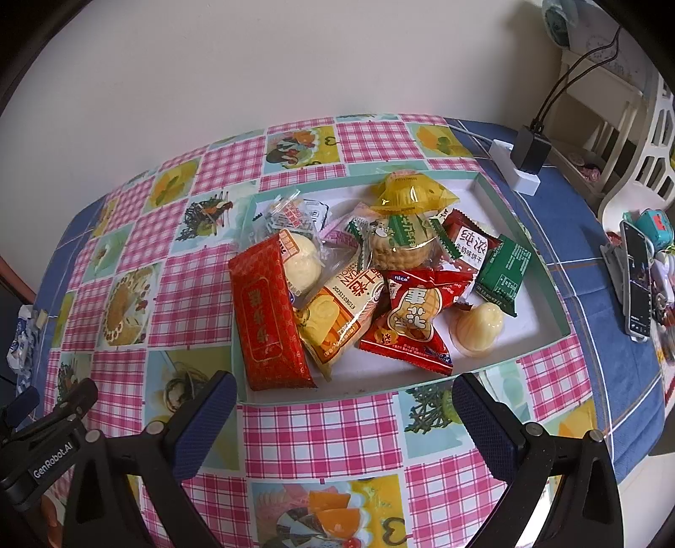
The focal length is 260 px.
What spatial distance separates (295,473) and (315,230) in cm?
20.8

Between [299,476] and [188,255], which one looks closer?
[299,476]

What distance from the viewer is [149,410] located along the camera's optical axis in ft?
0.623

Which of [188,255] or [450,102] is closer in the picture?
[188,255]

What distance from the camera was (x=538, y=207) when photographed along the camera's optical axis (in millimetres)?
284

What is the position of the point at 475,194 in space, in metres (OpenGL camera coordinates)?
(0.176, 0.134, -0.292)

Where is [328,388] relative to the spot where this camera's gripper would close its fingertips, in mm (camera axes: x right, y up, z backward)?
(-12, -36, -67)

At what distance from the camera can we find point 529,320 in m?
0.205

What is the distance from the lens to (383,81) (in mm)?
353

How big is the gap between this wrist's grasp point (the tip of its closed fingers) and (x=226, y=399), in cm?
6.1

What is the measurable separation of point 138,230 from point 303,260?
34.5 centimetres

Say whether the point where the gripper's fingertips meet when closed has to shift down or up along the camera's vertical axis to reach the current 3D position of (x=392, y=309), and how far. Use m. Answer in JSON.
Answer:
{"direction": "up", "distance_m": 0.028}

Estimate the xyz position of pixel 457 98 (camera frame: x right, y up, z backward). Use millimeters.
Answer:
(238, 410, -378)

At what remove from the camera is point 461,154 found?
34.5 cm

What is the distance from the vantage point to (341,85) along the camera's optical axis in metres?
0.357

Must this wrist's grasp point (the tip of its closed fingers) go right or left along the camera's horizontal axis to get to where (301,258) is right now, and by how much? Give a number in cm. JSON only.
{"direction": "left", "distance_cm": 3.3}

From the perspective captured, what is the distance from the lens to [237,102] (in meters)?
0.353

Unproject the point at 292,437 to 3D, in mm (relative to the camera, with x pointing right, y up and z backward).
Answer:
(-38, -110, -179)

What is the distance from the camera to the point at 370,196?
11.63 inches

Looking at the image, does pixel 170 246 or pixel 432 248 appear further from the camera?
pixel 170 246

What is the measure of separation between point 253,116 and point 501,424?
21.47 inches

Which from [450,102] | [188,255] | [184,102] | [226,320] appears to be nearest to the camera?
[226,320]

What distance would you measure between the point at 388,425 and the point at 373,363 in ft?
0.168

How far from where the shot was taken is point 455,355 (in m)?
0.199

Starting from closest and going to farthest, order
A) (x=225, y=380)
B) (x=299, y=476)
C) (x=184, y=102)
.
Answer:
(x=225, y=380)
(x=299, y=476)
(x=184, y=102)

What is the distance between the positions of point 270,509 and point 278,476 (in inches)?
1.28

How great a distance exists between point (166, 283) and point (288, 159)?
252 millimetres
